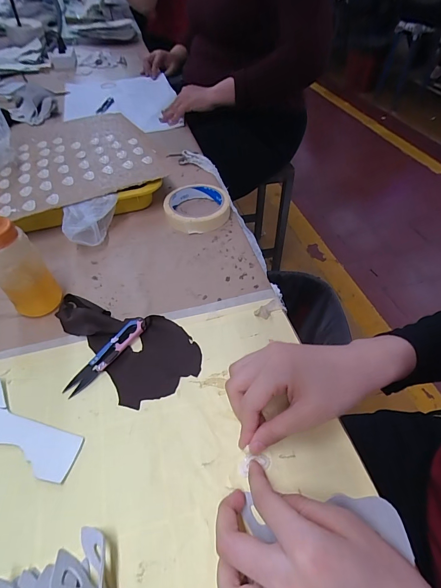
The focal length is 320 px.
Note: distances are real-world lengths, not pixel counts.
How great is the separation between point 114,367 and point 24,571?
0.16m

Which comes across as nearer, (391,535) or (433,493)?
(391,535)

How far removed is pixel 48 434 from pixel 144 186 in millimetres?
334

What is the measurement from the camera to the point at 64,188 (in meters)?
0.46

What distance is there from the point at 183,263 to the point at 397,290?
3.927 feet

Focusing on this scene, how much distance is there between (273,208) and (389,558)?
1771 millimetres

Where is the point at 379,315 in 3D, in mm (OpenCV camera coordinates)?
(615, 81, 1253)

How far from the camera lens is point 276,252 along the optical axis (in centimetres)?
134.2

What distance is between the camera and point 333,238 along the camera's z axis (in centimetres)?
157.4

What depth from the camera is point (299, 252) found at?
60.70 inches

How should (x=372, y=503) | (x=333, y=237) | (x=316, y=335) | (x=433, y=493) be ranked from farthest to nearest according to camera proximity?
(x=333, y=237) → (x=316, y=335) → (x=433, y=493) → (x=372, y=503)

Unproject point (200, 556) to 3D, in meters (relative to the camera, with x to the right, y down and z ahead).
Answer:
(-0.014, 0.185, 0.229)

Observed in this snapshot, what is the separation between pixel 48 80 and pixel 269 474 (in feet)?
4.28

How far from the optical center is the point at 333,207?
185.8 centimetres

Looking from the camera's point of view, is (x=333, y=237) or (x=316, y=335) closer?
(x=316, y=335)

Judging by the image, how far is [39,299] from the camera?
35.8 cm

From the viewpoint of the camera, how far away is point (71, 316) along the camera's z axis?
35.5 cm

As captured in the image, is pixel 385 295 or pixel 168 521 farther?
pixel 385 295

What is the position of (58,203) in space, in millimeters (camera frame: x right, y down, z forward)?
(-219, -123, 441)

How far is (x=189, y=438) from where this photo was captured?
0.923 ft

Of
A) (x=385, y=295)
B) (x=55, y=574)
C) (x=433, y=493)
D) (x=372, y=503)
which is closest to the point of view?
(x=55, y=574)

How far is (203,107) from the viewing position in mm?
780

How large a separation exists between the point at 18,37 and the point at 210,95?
93.7cm
